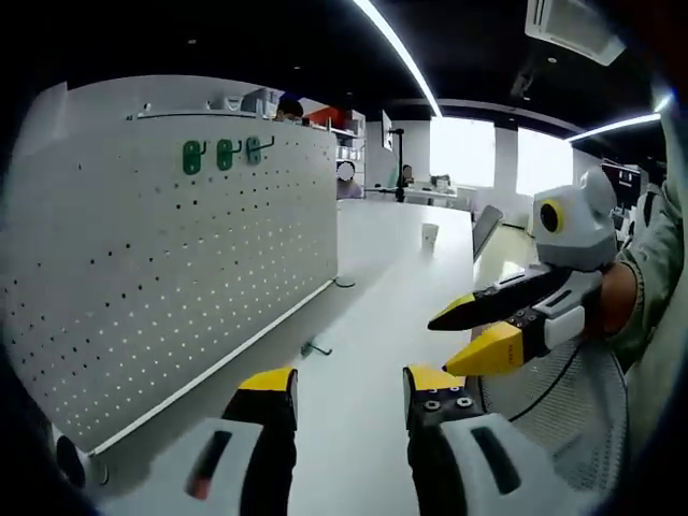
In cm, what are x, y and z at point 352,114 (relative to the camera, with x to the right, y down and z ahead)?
(10.2, -342.1, 446.3)

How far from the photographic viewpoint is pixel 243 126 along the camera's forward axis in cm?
26.3

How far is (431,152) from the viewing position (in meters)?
5.072

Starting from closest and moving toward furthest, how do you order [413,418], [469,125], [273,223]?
1. [413,418]
2. [273,223]
3. [469,125]

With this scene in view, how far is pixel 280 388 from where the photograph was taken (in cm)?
8.1

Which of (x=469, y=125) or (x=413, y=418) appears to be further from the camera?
(x=469, y=125)

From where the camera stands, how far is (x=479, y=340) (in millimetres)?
112

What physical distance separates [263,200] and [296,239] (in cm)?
11.3

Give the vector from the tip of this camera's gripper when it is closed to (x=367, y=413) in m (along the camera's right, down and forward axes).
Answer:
(0.028, 0.144, 0.124)

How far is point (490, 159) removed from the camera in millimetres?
4396

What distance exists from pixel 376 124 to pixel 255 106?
153.93 inches

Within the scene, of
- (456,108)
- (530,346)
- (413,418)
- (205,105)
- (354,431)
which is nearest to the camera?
(413,418)

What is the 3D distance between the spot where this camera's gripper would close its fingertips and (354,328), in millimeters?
302

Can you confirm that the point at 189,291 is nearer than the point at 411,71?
Yes

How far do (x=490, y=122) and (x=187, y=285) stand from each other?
6.429 meters

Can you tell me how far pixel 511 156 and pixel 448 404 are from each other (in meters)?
6.331

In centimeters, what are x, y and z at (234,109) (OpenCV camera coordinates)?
(-132.8, -181.0, 198.8)

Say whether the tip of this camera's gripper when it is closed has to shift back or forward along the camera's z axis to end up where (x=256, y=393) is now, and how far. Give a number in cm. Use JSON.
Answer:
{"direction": "back", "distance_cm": 5.1}

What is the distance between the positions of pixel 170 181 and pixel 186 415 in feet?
1.018

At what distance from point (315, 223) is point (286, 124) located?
0.709ft

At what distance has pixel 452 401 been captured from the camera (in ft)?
0.217

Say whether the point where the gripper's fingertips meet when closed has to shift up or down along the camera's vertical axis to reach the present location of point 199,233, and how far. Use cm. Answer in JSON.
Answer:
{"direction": "up", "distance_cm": 8.8}

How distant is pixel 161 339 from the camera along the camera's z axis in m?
0.211

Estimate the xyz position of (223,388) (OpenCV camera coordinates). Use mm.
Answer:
(-186, 188, 265)

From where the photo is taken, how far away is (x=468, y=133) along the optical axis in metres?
4.452

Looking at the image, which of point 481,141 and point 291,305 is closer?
point 291,305

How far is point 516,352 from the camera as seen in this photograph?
0.096m
